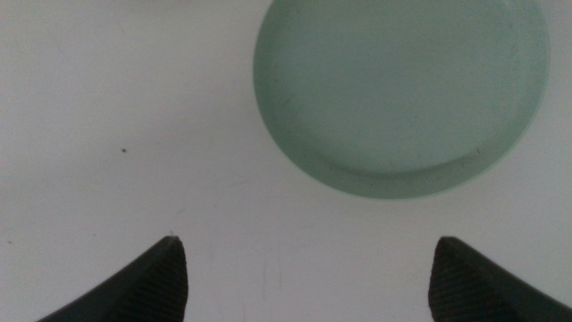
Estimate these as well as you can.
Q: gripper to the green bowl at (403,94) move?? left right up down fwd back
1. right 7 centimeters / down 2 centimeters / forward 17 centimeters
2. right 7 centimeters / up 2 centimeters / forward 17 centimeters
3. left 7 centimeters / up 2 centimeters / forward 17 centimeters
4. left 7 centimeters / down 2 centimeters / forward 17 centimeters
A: 2
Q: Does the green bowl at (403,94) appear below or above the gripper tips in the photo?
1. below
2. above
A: 2
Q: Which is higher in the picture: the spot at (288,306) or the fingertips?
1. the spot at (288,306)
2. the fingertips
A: 2
